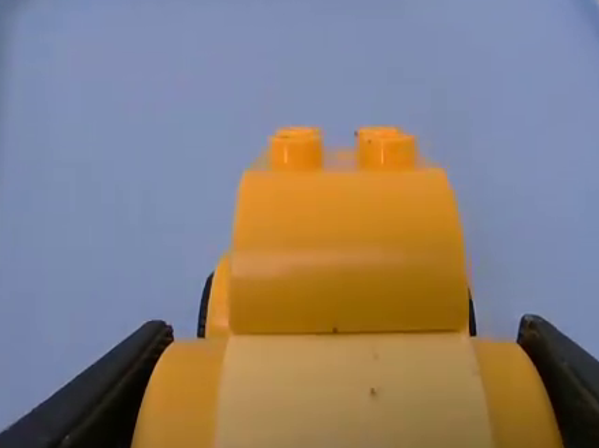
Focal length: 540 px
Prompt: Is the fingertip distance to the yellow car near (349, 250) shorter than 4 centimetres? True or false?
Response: True.

